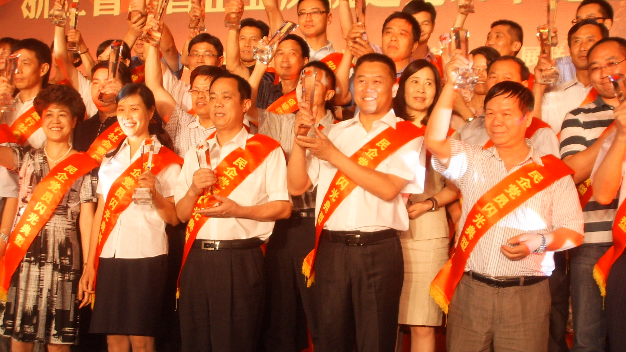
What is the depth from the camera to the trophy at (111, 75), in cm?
420.0
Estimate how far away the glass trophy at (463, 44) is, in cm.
350.0
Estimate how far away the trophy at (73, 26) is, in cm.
500.0
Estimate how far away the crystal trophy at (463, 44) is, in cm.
350.0
